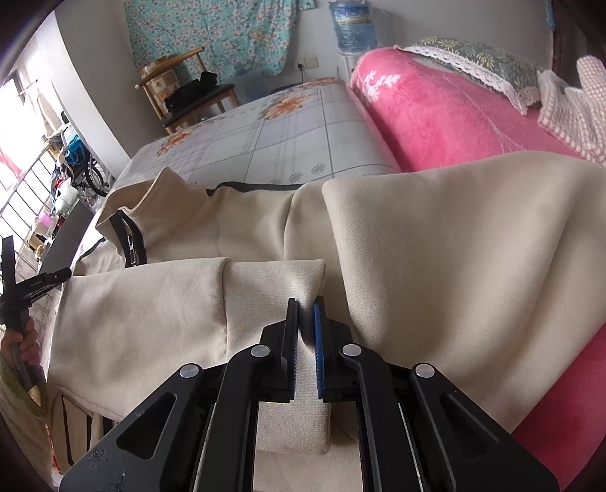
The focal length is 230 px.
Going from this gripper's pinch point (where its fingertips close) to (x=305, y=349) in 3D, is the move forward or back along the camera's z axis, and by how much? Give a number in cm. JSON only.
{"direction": "back", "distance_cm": 2.4}

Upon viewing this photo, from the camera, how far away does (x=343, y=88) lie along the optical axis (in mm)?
338

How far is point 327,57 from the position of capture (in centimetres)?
119.4

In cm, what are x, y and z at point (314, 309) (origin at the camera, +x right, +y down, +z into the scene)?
(0.2, 3.0, 11.1)

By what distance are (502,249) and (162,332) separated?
22.7 centimetres

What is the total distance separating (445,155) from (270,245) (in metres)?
0.168

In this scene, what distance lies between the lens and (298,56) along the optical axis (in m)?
1.186

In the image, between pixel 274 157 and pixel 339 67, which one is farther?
pixel 339 67

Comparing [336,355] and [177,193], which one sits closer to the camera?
[336,355]

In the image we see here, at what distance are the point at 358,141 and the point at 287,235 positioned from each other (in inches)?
5.47

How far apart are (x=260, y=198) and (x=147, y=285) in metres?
0.125

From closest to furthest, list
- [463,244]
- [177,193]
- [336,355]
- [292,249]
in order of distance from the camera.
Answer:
[336,355], [463,244], [292,249], [177,193]

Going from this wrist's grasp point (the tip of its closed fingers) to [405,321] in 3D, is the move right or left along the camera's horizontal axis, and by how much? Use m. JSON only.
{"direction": "right", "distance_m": 0.042}

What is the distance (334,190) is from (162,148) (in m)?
0.499

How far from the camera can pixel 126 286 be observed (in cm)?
16.3

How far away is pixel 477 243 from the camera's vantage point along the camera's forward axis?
9.9 centimetres

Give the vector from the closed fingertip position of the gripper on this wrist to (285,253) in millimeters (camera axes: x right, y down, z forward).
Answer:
(-17, -33, 20)

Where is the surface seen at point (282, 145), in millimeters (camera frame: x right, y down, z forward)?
(-32, -124, 261)

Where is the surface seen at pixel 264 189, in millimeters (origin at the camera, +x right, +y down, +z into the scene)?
(-40, -53, 203)

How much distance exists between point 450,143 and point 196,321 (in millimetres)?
249

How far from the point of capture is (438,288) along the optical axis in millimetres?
98

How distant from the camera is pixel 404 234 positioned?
111mm

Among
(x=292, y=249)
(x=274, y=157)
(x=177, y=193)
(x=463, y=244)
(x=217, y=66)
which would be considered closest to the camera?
(x=463, y=244)

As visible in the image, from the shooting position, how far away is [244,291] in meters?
0.132

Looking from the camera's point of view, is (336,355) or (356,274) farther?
(356,274)

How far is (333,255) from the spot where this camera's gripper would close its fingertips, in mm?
35

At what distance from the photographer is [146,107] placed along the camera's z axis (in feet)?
3.849
